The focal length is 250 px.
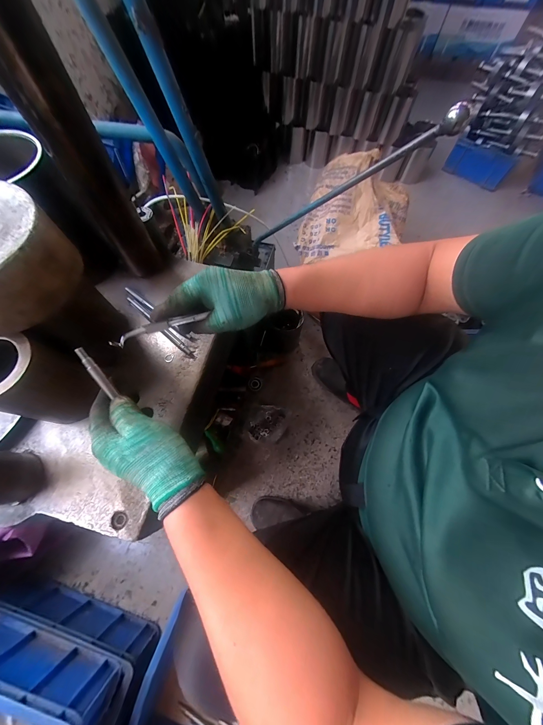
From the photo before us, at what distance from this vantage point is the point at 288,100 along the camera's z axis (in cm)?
116.7

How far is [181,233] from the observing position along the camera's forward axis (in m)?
0.602

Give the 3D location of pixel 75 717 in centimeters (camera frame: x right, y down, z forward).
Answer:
(-30.0, 54.4, 38.8)

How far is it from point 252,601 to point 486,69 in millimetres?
1929

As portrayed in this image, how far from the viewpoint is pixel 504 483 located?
0.656 ft

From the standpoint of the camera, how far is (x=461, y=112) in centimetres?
29.2

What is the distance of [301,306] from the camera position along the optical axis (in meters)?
0.363

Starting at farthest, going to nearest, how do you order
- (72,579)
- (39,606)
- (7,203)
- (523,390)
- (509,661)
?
(72,579) → (39,606) → (7,203) → (523,390) → (509,661)

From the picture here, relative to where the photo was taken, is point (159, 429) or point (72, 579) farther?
point (72, 579)

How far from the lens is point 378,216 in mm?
801

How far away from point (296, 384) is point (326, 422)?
0.158 m

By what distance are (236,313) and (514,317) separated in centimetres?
28.1

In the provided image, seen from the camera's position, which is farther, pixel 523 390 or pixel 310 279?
pixel 310 279

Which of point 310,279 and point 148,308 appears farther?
point 148,308

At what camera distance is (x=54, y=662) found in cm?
46.4

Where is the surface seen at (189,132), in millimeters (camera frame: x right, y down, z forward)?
(-138, -386, 425)

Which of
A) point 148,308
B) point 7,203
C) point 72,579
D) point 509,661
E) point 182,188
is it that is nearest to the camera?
point 509,661

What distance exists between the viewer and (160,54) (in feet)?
1.143

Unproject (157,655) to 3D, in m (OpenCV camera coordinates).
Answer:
(-0.234, 0.600, 0.520)

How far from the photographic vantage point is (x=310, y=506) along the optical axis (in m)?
0.729

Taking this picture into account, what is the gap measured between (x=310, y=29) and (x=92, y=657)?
6.606ft

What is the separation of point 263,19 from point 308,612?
5.864 feet

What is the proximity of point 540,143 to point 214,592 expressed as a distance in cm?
200.2
